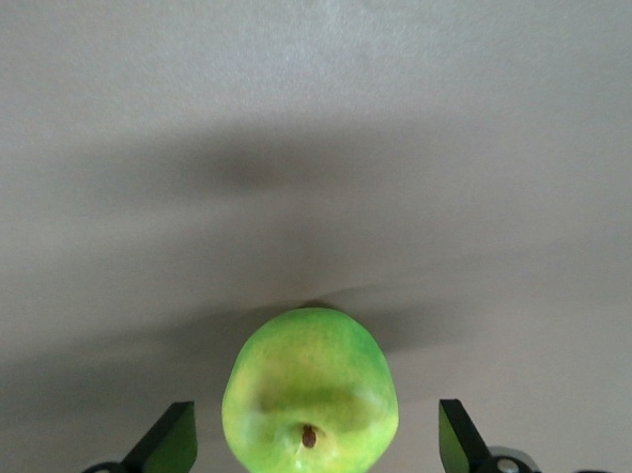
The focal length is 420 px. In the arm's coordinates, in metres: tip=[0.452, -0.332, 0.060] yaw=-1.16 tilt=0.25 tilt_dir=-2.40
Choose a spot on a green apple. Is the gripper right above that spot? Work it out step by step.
Green apple: pixel (310, 413)
Where the gripper would land: (316, 397)
Error right in the picture ≈ -0.002 m
Error up in the picture ≈ -0.007 m
Picture right, in the arm's axes = (cos(yaw), sin(yaw)) = (cos(-1.16), sin(-1.16)) = (0.399, -0.917)
Picture up, in the arm's axes = (-sin(yaw), cos(yaw)) = (0.917, 0.399)
Move = error right · picture right + error up · picture up = -0.002 · (0.399, -0.917) + (-0.007) · (0.917, 0.399) = (-0.007, -0.001) m
Goal = tip + move = (0.452, -0.332) + (-0.007, -0.001) = (0.445, -0.333) m
Distance to move = √((-0.007)² + (-0.001)²) = 0.007 m
Lined up (within 0.02 m)? 0.007 < 0.02, so yes
